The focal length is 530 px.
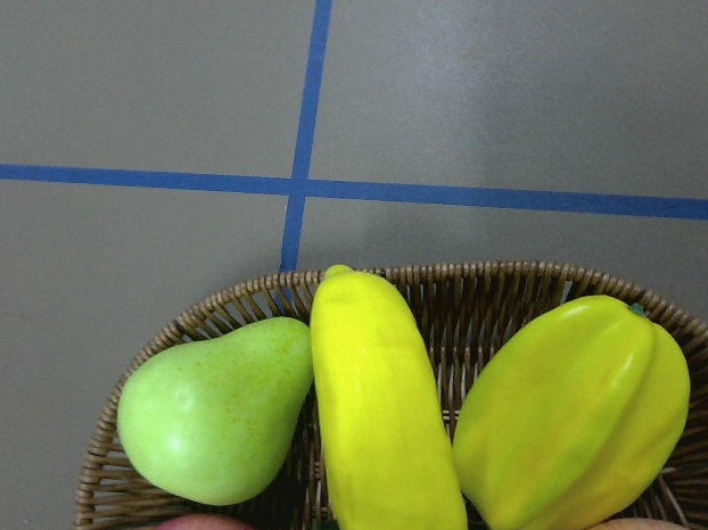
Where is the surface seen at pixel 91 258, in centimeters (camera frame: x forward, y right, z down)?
(31.7, -15.8, -0.4)

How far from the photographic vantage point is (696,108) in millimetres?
262

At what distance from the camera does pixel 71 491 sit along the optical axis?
0.970 ft

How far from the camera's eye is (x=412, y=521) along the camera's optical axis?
0.13m

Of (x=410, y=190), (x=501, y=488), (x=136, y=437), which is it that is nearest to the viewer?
(x=501, y=488)

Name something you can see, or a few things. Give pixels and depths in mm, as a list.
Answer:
- green pear (210, 416): 203 mm
- ridged yellow-green star fruit (573, 416): 182 mm

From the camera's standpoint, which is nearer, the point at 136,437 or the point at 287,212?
the point at 136,437

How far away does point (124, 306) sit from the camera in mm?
308

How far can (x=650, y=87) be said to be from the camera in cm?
26.9

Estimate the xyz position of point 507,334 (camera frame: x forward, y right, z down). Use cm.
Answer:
(24.7, 7.2, 3.3)

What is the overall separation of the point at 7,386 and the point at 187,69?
0.723 feet

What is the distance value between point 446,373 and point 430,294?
4.4cm

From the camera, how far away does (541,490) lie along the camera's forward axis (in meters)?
0.18

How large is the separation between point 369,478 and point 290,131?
219 mm

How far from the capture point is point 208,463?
0.20 metres

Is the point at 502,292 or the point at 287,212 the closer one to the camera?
the point at 502,292

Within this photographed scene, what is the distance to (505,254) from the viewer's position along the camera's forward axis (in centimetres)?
27.0

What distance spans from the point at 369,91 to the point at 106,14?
18.9 cm
